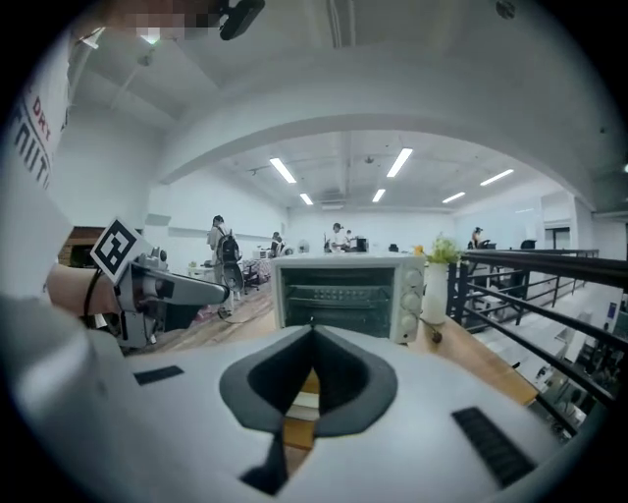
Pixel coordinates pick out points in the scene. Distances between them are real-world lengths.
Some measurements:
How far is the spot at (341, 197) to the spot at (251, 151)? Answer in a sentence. A straight line from the spot at (341, 197) to the spot at (251, 151) would be 3.643 m long.
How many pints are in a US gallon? There are 8 US pints in a US gallon.
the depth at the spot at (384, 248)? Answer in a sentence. Along the camera's viewing axis, the spot at (384, 248) is 5.218 m out.
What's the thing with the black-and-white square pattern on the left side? It's a fiducial marker tag mounted on a gripper-like device.
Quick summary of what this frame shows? A fisheye view from a gripper with dark fingers facing a toaster oven on a wooden surface, in a bright white room with several people in the background and a railing on the right.
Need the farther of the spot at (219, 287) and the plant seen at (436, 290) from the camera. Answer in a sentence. Between the spot at (219, 287) and the plant seen at (436, 290), the greater distance from the camera belongs to the plant seen at (436, 290).
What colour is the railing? The railing is black.
